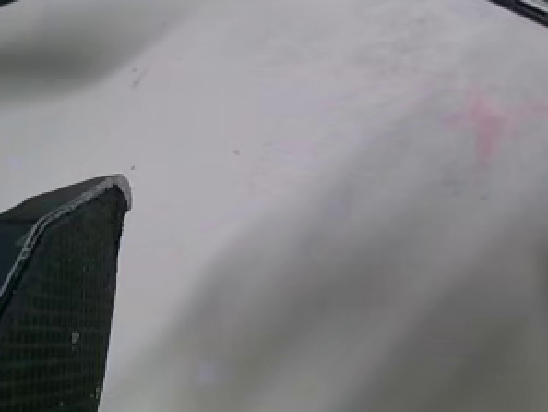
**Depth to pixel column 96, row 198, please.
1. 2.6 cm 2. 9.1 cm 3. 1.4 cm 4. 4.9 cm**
2.

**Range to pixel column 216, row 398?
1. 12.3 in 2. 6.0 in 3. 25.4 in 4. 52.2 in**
2.

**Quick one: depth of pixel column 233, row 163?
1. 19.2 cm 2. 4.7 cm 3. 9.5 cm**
1.

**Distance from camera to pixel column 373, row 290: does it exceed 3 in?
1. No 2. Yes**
2.

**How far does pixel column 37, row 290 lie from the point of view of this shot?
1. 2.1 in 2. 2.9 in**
2.

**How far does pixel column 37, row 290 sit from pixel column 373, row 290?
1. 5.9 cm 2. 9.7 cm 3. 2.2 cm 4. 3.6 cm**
2.

